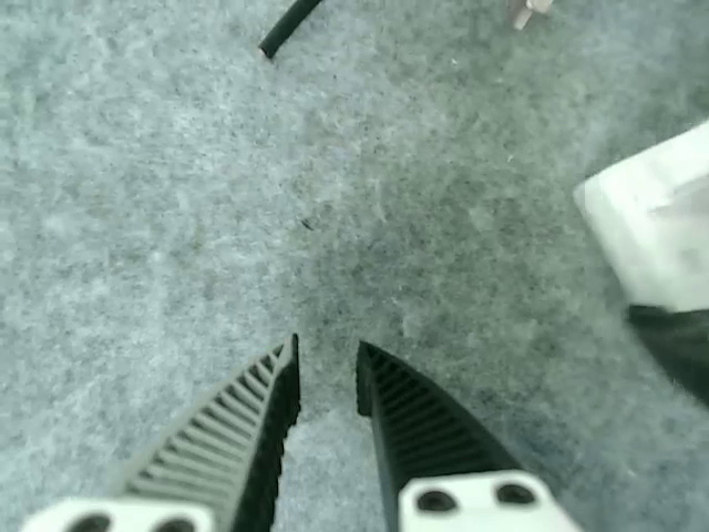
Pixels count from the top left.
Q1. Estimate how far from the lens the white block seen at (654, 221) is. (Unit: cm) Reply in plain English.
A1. The white block seen at (654, 221) appears at a camera distance of 12.1 centimetres.

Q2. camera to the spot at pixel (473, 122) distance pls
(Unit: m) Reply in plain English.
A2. The spot at pixel (473, 122) has a depth from the camera of 0.132 metres.

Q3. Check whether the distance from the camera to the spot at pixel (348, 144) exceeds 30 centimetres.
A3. Nope.

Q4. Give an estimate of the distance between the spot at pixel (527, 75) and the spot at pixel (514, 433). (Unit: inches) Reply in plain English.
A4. The direct distance between the spot at pixel (527, 75) and the spot at pixel (514, 433) works out to 3.7 inches.

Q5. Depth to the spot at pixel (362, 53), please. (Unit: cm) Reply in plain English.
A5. The spot at pixel (362, 53) sits 13.0 centimetres from the camera.

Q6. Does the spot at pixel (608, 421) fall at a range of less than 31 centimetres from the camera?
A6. Yep.

